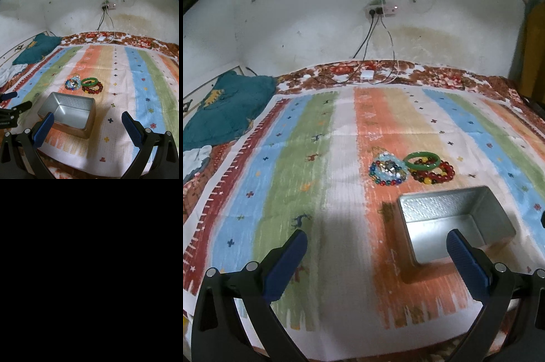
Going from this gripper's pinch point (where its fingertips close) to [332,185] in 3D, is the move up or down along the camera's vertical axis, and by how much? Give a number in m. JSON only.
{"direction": "up", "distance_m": 0.029}

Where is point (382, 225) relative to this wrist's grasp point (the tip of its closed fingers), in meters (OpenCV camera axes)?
(0.017, 0.027, 0.114)

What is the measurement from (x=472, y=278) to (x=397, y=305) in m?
0.14

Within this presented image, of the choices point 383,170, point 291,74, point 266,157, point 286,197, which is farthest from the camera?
point 291,74

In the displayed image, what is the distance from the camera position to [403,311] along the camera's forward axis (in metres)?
0.15

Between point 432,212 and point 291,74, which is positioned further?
point 291,74

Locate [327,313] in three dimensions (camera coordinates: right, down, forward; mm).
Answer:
(-46, 152, 152)

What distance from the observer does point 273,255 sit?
0.07m

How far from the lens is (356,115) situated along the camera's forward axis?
496 mm

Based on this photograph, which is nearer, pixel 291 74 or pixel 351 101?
pixel 351 101

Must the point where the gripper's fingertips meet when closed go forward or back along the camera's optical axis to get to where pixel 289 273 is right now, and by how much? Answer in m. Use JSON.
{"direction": "back", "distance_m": 0.053}

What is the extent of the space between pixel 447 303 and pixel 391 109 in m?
0.54

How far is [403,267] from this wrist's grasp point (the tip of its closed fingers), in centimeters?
10.5

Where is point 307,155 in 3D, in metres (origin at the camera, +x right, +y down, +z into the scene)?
(-0.128, -0.058, 0.368)

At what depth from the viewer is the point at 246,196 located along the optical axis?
288 mm

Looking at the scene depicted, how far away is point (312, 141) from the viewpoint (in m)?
0.41

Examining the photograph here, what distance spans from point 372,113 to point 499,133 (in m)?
0.45

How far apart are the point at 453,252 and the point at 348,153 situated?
12.19 inches

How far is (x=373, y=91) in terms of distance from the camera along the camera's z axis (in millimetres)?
651

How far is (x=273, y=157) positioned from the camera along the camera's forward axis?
1.217 ft

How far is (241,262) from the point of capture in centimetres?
19.1

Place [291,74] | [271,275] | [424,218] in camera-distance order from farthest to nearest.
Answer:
[291,74] > [424,218] > [271,275]

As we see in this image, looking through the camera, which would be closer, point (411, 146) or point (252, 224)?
point (252, 224)

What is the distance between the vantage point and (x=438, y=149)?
1.220 feet

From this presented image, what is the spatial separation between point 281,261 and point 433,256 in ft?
0.65

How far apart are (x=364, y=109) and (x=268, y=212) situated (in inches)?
16.80

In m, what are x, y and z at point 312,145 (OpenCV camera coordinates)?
(-0.124, -0.085, 0.394)
